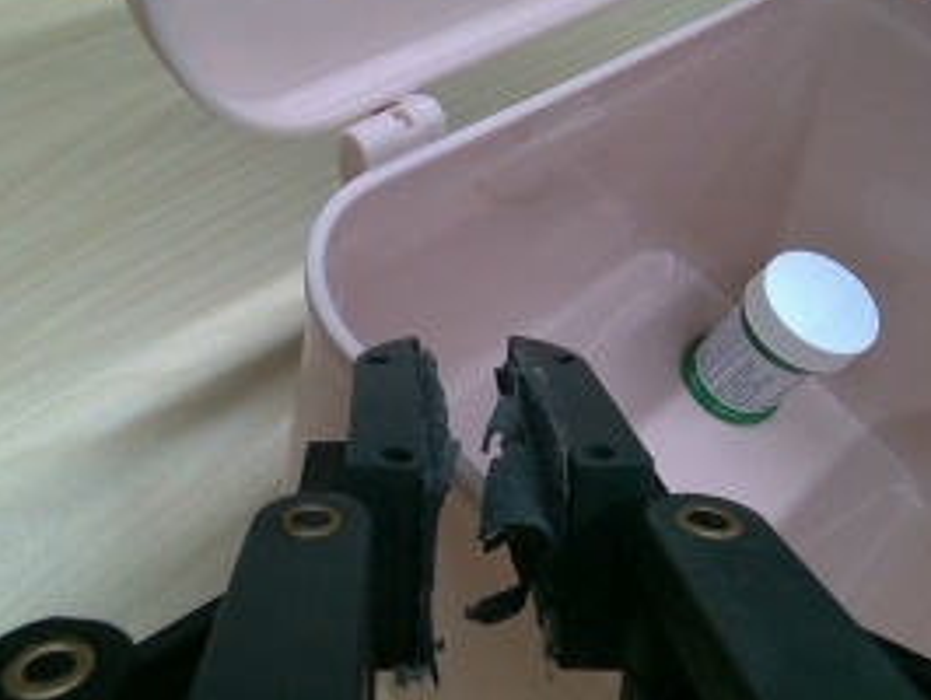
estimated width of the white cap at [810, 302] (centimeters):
3.8
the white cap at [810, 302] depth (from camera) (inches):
9.5
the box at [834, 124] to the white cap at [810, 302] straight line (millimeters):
60
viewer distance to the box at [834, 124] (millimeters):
245
